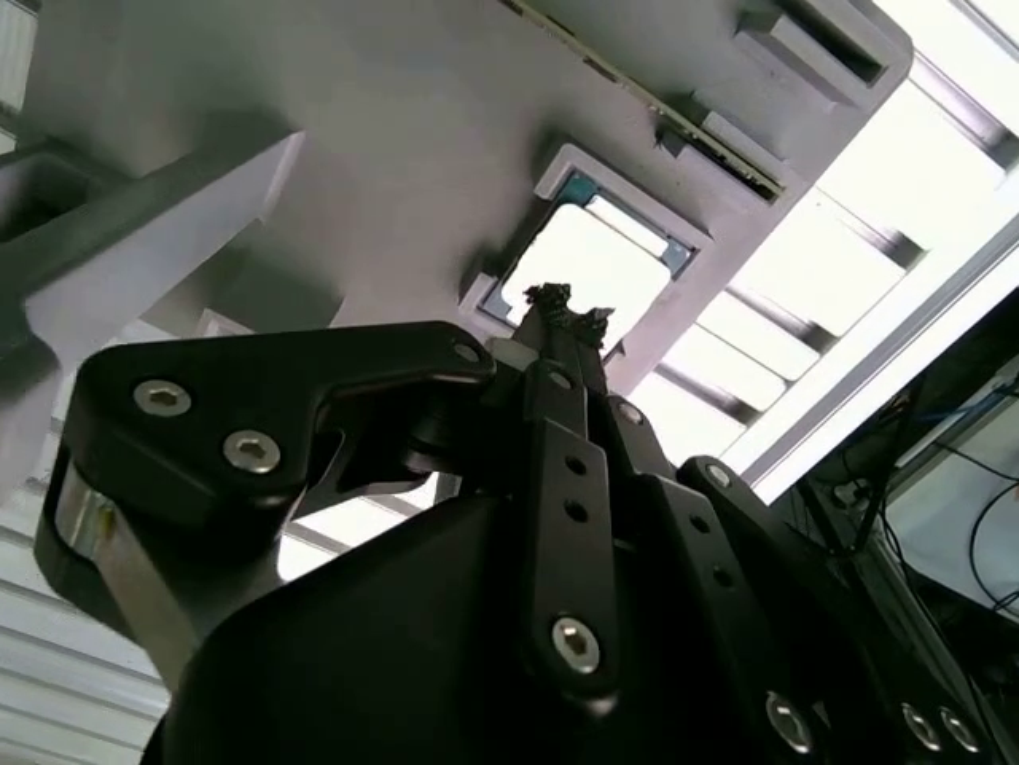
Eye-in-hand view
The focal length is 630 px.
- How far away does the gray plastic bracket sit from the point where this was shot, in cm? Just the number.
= 10
